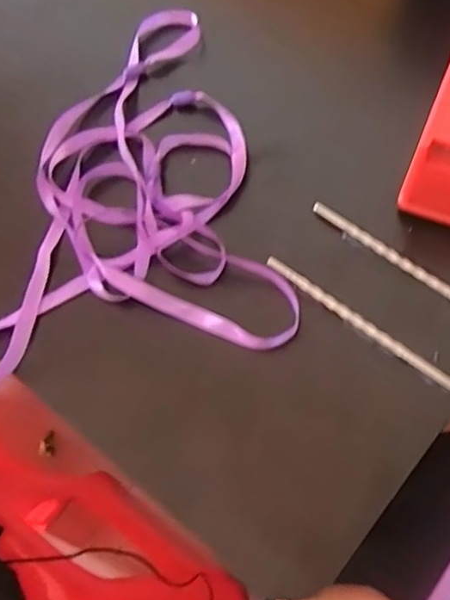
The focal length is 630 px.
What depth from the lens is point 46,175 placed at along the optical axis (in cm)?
46.1

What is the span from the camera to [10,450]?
1212 mm

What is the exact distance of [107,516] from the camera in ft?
3.826

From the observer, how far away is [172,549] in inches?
43.97

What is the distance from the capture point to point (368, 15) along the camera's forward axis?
1.822ft

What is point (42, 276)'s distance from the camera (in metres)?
0.433

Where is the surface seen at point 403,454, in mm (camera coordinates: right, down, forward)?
(100, 86, 335)

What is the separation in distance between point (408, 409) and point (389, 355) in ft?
0.112

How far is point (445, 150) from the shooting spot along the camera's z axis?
338 mm

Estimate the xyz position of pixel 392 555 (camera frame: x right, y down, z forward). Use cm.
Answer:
(16.3, 24.5, 57.7)

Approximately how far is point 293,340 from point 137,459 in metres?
0.113

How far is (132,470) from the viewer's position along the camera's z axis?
0.353 m

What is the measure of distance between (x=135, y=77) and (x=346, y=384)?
0.287 meters

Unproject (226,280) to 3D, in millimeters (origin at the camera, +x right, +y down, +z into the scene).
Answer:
(4, -12, 414)

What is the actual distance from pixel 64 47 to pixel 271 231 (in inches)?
9.59

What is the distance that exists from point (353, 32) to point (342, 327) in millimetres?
314

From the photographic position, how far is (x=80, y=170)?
463 millimetres
